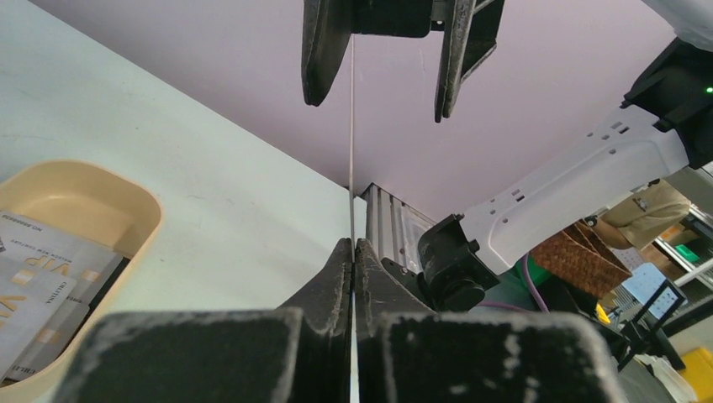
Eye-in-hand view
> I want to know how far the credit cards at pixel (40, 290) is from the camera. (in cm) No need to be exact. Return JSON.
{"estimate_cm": 24}
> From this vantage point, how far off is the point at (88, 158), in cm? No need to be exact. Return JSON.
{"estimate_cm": 36}
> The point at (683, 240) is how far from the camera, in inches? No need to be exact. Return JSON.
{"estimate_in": 105}
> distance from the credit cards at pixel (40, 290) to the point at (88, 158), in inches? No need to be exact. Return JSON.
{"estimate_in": 7}
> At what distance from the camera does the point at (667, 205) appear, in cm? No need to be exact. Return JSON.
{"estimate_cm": 114}
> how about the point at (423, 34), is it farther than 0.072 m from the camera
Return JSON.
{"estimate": true}
